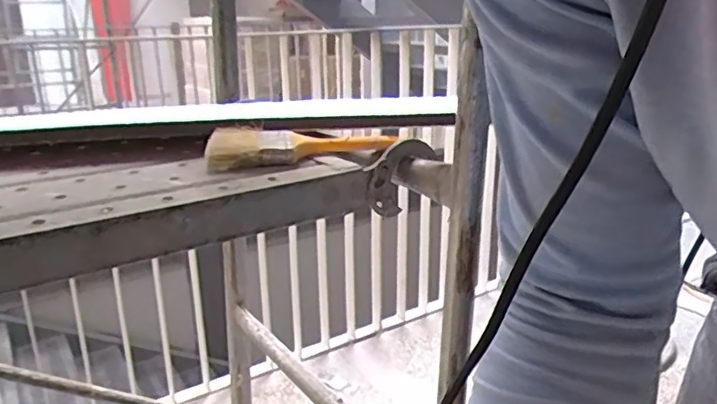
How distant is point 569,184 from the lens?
0.742 ft

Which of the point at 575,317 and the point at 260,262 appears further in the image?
the point at 260,262

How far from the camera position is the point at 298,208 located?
1.785 feet

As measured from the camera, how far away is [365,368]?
1.692m

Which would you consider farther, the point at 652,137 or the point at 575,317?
the point at 575,317

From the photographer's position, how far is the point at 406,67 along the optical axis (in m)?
1.777

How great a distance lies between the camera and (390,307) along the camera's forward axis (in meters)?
1.916

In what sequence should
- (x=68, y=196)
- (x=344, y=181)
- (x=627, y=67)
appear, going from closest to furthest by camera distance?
(x=627, y=67) → (x=68, y=196) → (x=344, y=181)

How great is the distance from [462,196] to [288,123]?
227 mm

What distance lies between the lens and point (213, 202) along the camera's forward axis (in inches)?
19.77

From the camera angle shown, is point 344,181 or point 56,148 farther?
point 56,148

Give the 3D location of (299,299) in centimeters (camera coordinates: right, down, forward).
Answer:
(-17.5, 28.7, 170.6)

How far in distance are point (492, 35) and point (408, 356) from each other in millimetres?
1619

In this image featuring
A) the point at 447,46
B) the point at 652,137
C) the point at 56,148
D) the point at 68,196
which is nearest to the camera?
the point at 652,137

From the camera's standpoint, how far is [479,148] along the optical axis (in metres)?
0.533

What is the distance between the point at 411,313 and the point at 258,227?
1.481 meters

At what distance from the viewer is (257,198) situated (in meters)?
0.523

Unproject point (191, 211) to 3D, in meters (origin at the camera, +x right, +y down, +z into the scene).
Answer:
(-0.142, 0.008, 0.494)

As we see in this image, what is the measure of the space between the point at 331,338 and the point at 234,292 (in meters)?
0.800

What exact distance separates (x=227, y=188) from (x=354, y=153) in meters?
0.178

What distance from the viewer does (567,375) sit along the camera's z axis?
0.319 metres

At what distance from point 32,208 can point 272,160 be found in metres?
0.221

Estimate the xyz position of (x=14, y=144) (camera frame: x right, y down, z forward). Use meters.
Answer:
(-0.385, -0.064, 0.647)
